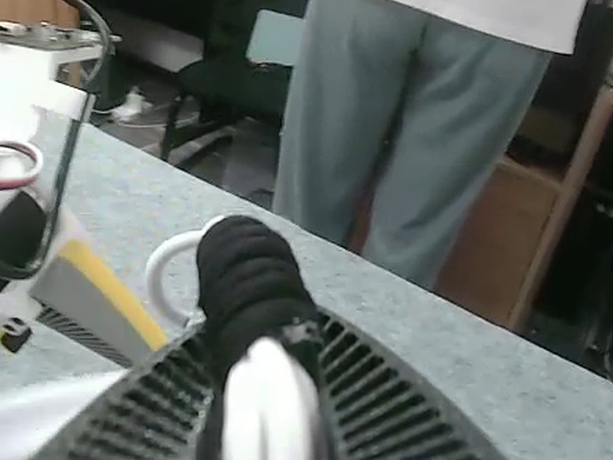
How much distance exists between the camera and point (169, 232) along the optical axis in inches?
24.55

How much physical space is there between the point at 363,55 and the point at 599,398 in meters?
0.511

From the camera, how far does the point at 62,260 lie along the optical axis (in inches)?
9.15

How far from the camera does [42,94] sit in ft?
0.829

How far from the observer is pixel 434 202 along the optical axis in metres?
0.915

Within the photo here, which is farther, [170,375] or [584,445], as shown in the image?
[584,445]

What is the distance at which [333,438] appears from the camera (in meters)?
0.095

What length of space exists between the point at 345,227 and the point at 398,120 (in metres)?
0.200

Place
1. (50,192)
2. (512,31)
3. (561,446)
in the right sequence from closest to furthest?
(50,192) < (561,446) < (512,31)

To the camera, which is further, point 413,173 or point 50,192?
point 413,173

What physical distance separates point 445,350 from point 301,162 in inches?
19.08

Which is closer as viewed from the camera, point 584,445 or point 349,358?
point 349,358

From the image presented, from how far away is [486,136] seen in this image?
2.799 feet

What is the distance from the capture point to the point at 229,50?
6.077 ft

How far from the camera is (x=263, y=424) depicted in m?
0.103

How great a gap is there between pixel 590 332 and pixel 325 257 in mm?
1072

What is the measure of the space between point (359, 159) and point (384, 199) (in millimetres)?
76

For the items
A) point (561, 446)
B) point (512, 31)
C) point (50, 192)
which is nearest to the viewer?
point (50, 192)

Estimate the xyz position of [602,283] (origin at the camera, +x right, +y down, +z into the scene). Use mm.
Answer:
(660, 120, 1400)

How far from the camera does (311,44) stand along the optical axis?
2.872 ft

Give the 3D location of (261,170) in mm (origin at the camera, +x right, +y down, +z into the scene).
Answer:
(-133, -176, 1847)

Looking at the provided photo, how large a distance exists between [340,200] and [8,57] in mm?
736

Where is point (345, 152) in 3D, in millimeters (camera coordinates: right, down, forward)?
(58, -115, 921)
